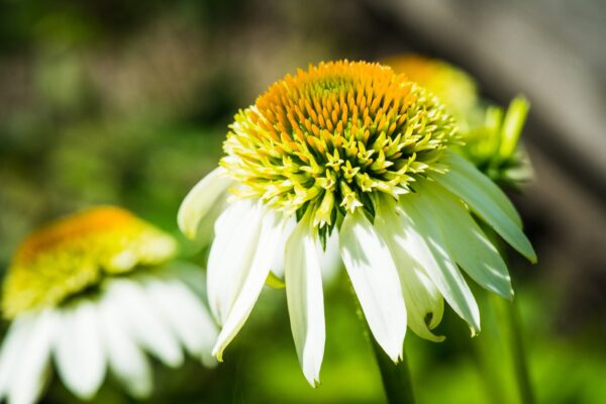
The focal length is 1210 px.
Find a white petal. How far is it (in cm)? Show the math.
Pixel: (306, 299)
Endpoints: (300, 222), (314, 386)
Size in pixels = √((314 - 300)² + (386 - 222)²) = 165 px
Physical size ≈ 2.6 cm
Distance from the camera = focal length · physical size / size in pixels = 1210 · 2.6 / 165 = 19.1 cm
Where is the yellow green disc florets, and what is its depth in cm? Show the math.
Pixel: (336, 139)
Endpoints: (221, 164), (449, 117)
Size in pixels = √((449 - 221)² + (164 - 117)²) = 233 px
Physical size ≈ 4.0 cm
Distance from the camera = focal length · physical size / size in pixels = 1210 · 4.0 / 233 = 20.8 cm
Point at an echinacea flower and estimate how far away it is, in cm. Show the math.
Pixel: (358, 197)
Endpoints: (200, 182), (527, 239)
Size in pixels = √((527 - 200)² + (239 - 182)²) = 332 px
Physical size ≈ 5.6 cm
Distance from the camera = focal length · physical size / size in pixels = 1210 · 5.6 / 332 = 20.4 cm
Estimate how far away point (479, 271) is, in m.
0.191
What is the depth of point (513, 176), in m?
0.238
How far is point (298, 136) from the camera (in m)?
0.208
